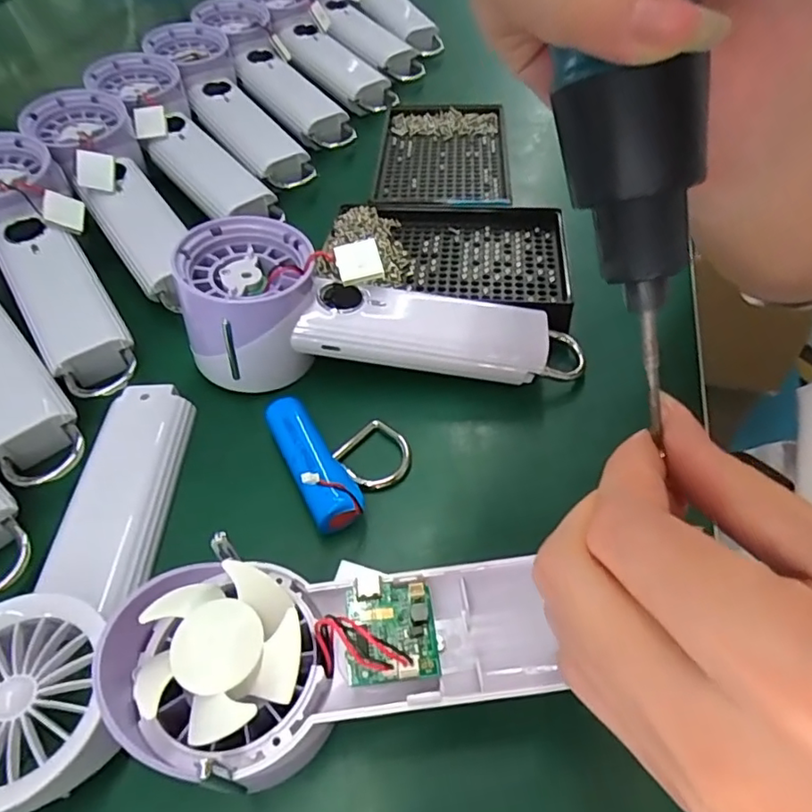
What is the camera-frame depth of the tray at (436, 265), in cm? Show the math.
Edge pixels: (327, 235), (573, 302)
True size parallel to the image plane ≈ 14.5 cm
Size in the image = √((573 - 327)² + (302 - 235)²) = 255 px
Focal length ≈ 580 px
Distance from the camera = focal length × true size / size in the image = 580 × 14.5 / 255 = 33.0 cm
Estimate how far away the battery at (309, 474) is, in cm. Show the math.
Edge pixels: (284, 397), (347, 527)
True size parallel to the image plane ≈ 6.2 cm
Size in the image = √((347 - 284)² + (527 - 397)²) = 144 px
Distance from the camera = focal length × true size / size in the image = 580 × 6.2 / 144 = 25.0 cm
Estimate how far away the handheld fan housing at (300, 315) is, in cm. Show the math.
Edge pixels: (192, 351), (577, 341)
True size parallel to the image plane ≈ 18.3 cm
Size in the image = √((577 - 192)² + (351 - 341)²) = 385 px
Distance from the camera = focal length × true size / size in the image = 580 × 18.3 / 385 = 27.6 cm
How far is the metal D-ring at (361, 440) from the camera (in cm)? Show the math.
Edge pixels: (352, 479), (403, 435)
True size parallel to the image plane ≈ 3.0 cm
Size in the image = √((403 - 352)² + (479 - 435)²) = 67 px
Distance from the camera = focal length × true size / size in the image = 580 × 3.0 / 67 = 26.0 cm
